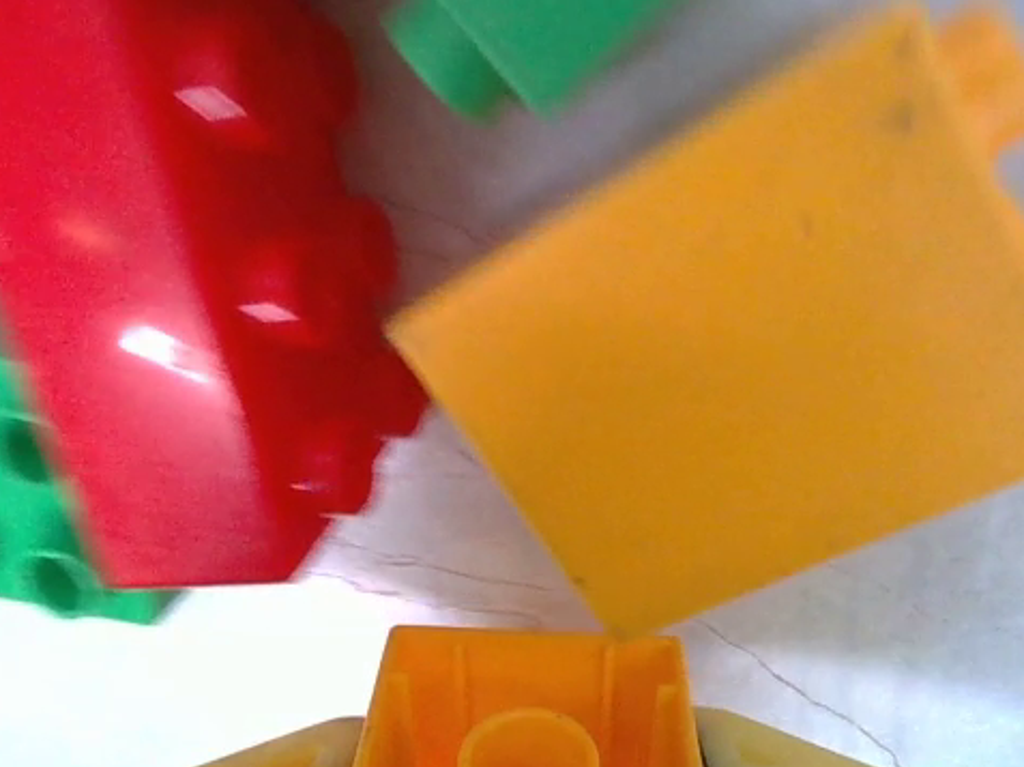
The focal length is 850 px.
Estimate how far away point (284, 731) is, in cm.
12.7
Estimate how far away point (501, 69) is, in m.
0.05
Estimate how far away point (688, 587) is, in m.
0.07
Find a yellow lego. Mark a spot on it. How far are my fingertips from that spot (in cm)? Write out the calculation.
Where the fingertips would meet: at (520, 759), depth ≈ 9.3 cm
Yellow lego: at (801, 336), depth ≈ 5.5 cm
Forward = object depth - fingertip depth = 5.5 - 9.3 = -3.8 cm
Right of the fingertips ≈ 1.8 cm
Down from the fingertips ≈ -4.2 cm
Straight-line distance = √(forward² + right² + down²) = √((-3.8)² + 1.8² + (-4.2)²) = 5.9 cm
